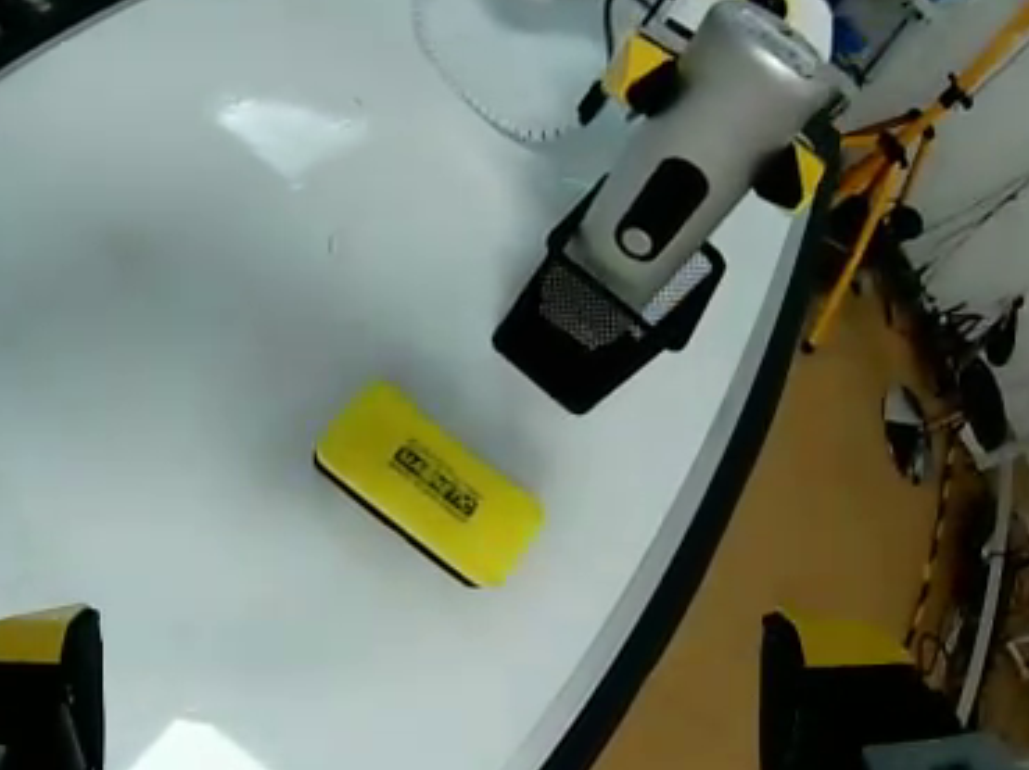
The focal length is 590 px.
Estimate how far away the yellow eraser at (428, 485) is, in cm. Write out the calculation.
Real size ≈ 10.8 cm
Edges: (340, 416), (519, 557)
Size in pixels = √((519 − 340)² + (557 − 416)²) = 228 px
Distance from the camera = focal length × real size ÷ size in pixels = 590 × 10.8 ÷ 228 = 27.9 cm
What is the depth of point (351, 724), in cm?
23.9
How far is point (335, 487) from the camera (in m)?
0.283
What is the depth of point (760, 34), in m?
0.143
